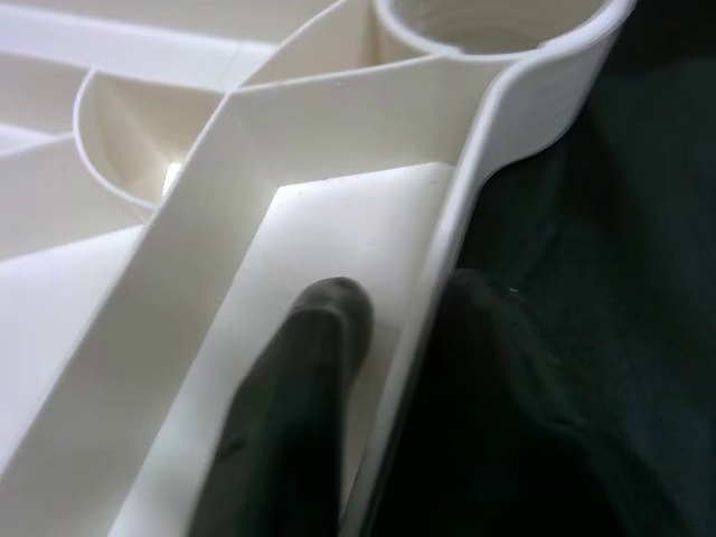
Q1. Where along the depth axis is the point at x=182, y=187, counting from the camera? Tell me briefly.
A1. The point at x=182, y=187 sits about 0.111 meters away.

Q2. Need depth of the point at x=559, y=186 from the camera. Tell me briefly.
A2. Depth: 0.120 meters.

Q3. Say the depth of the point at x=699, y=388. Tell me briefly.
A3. Roughly 0.092 meters.

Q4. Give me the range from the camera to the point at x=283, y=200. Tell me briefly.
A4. 0.141 meters from the camera.

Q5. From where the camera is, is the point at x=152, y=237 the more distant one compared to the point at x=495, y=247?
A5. no

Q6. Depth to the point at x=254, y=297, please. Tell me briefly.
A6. It's roughly 0.129 meters from the lens.

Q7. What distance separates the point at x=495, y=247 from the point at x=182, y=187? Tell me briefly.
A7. Best guess: 0.083 meters.

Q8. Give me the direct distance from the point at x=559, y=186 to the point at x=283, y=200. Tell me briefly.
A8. Around 0.079 meters.

